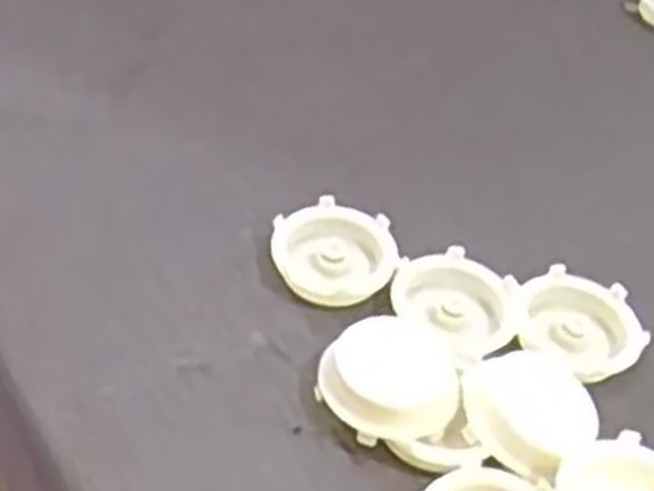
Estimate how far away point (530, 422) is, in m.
0.427
